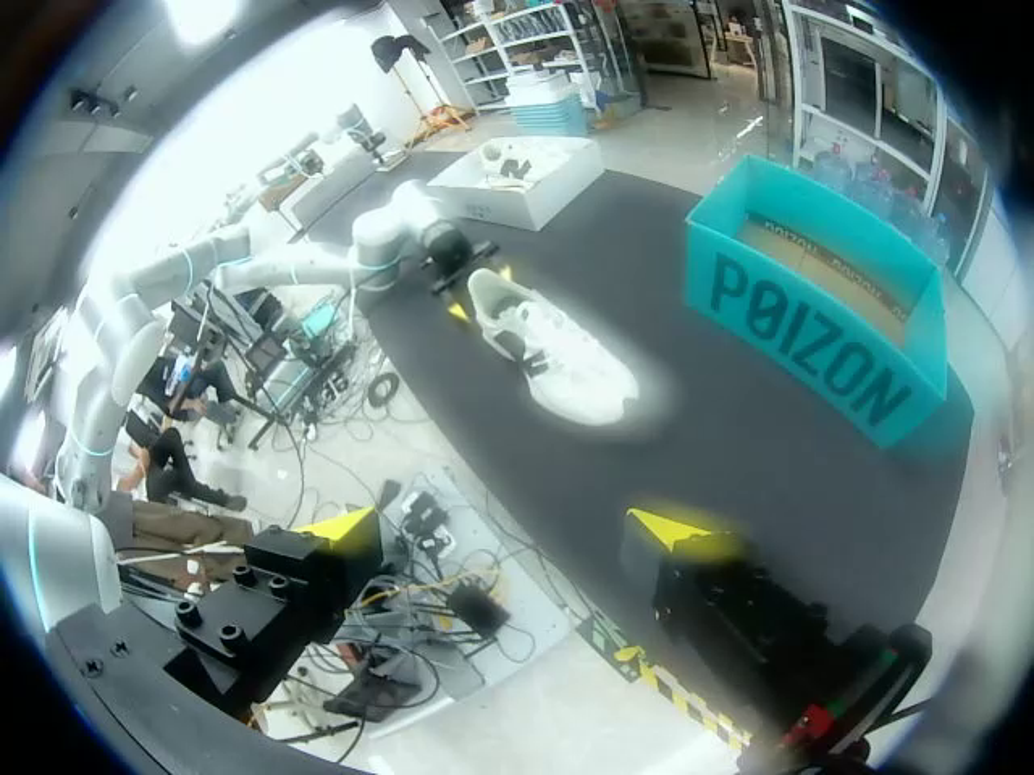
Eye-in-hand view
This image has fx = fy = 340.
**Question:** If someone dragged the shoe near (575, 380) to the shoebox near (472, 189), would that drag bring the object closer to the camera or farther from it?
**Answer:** farther

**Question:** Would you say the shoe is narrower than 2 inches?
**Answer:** No

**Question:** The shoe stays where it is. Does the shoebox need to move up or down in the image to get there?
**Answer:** down

